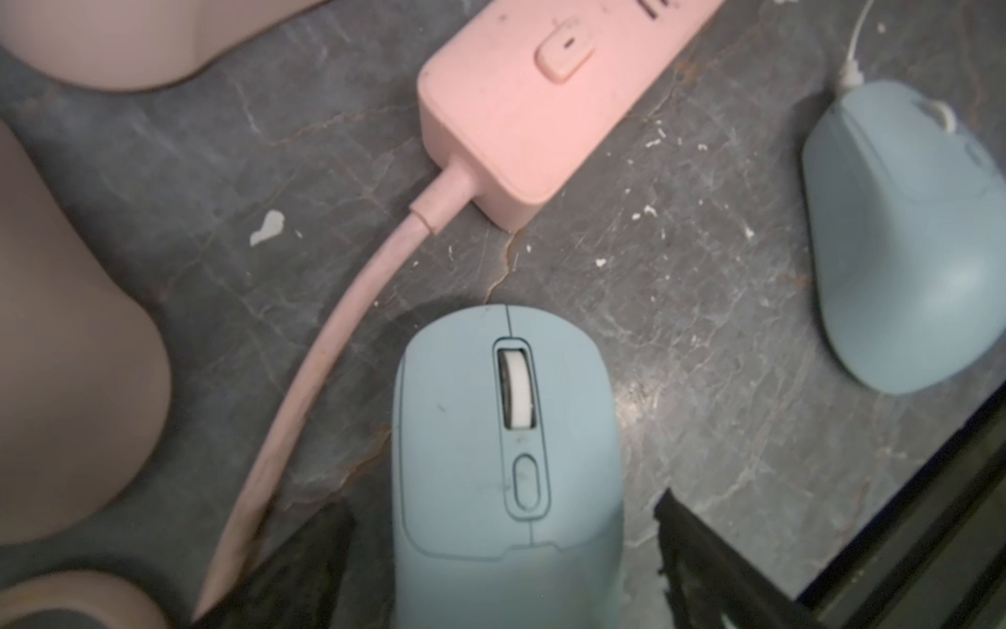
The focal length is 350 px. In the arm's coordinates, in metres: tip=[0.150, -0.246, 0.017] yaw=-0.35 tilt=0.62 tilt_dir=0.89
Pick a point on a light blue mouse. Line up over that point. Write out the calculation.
Light blue mouse: at (506, 463)
Where the gripper would land: (500, 516)
Error right in the image ~ -0.003 m
Error up in the image ~ 0.018 m
Image right, in the arm's axes = (cos(yaw), sin(yaw)) = (cos(-0.35), sin(-0.35)) = (0.939, -0.343)
Image up, in the arm's axes = (-sin(yaw), cos(yaw)) = (0.343, 0.939)
Move = error right * image right + error up * image up = -0.003 * (0.939, -0.343) + 0.018 * (0.343, 0.939) = (0.003, 0.018) m
Goal = tip + move = (0.150, -0.246) + (0.003, 0.018) = (0.153, -0.228) m
Length of the move = sqrt(0.003**2 + 0.018**2) = 0.018 m
Lined up before moving (within 0.02 m)? 0.018 < 0.02, so yes
